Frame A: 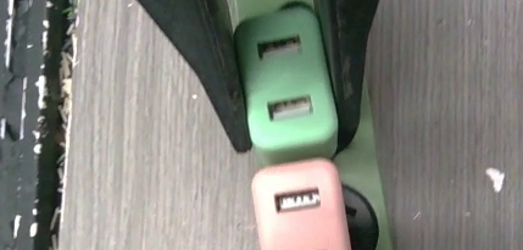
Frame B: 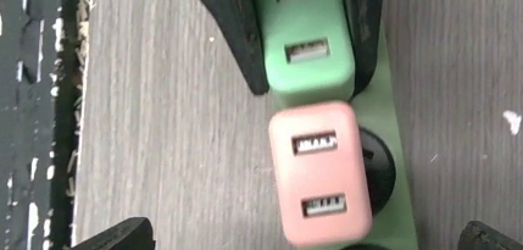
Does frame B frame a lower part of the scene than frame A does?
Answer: yes
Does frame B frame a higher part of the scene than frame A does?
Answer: no
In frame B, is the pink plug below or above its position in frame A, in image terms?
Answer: above
